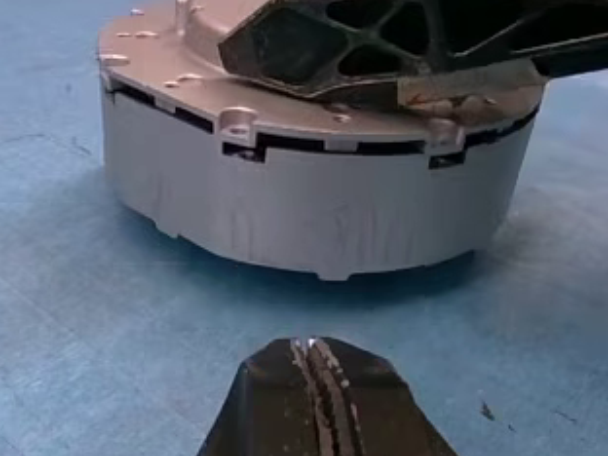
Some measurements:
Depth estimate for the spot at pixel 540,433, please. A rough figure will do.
13 cm

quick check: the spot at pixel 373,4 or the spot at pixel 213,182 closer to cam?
The spot at pixel 373,4

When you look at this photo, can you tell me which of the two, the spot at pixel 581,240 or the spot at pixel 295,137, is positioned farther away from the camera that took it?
The spot at pixel 581,240

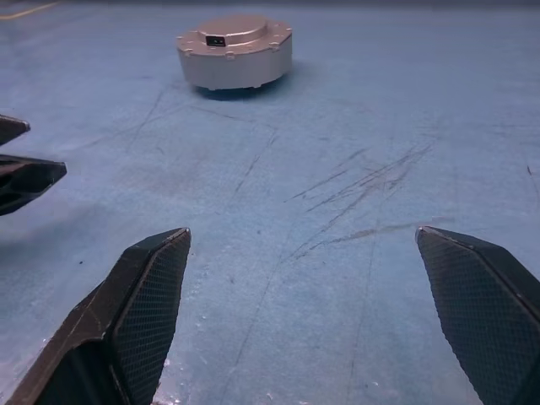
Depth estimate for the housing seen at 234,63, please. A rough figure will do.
25 cm

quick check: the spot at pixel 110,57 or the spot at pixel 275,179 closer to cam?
The spot at pixel 275,179

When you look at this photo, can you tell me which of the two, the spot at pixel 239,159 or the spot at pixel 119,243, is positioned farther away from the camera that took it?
The spot at pixel 239,159

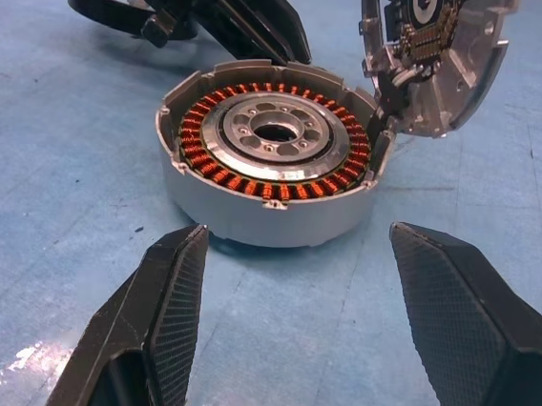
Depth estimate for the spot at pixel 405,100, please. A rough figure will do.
14 cm

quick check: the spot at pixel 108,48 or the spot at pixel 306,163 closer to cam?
The spot at pixel 306,163

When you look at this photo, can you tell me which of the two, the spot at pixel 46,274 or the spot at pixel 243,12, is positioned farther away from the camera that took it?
The spot at pixel 243,12

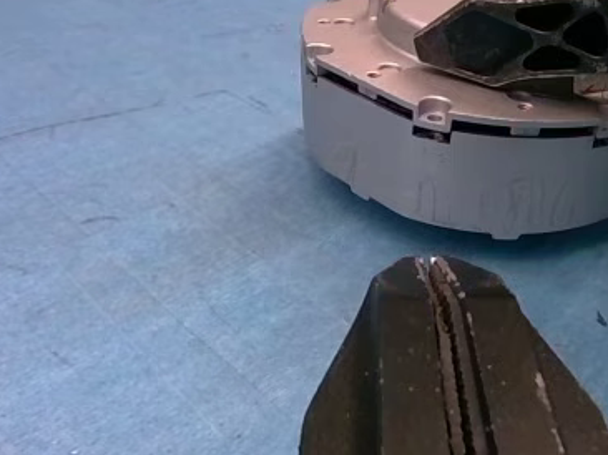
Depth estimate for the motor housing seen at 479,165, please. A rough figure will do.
14 cm

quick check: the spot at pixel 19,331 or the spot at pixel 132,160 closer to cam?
The spot at pixel 19,331

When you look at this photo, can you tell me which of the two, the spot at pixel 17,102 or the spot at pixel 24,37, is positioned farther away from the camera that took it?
The spot at pixel 24,37

